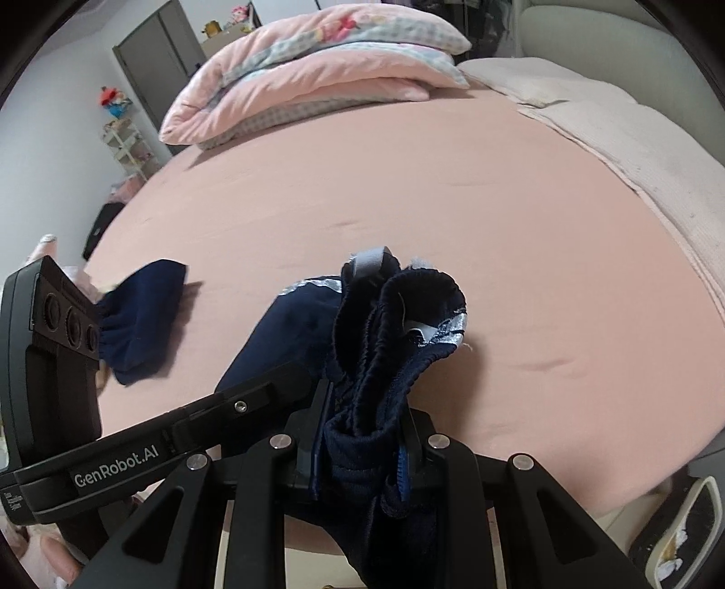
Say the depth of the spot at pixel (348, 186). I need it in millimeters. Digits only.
381
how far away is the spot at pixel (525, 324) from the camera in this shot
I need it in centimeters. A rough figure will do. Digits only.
21
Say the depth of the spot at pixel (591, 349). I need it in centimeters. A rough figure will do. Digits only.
18
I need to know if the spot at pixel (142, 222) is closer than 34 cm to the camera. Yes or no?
no
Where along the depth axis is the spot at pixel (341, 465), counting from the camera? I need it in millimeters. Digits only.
85
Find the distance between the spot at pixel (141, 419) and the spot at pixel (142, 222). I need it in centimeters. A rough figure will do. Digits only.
70
